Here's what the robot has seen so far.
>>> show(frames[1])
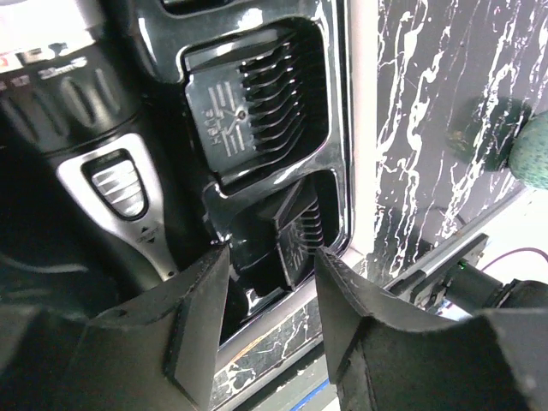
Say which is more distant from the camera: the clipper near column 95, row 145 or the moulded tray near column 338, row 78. moulded tray
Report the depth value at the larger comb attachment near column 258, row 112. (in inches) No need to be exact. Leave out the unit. 5
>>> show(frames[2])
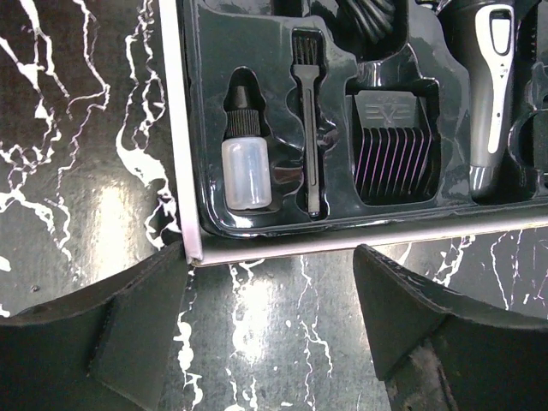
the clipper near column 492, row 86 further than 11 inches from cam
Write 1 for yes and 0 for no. 0
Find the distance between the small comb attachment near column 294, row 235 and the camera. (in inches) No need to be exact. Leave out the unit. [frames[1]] 6
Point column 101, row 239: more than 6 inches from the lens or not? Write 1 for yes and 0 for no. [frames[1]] 0
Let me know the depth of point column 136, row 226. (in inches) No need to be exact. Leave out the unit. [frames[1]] 4
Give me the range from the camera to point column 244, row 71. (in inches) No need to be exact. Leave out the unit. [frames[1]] 4
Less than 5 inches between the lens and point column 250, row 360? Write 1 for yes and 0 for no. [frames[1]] 0
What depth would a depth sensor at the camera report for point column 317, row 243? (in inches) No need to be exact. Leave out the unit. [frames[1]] 6
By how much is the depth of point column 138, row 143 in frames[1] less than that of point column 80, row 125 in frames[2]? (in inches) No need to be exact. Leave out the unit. 3
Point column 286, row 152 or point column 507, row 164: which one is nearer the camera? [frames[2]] point column 286, row 152
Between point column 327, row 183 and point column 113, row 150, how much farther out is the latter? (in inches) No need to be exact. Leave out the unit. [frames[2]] 1
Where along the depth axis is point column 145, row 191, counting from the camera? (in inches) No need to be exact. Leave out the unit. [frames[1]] 4
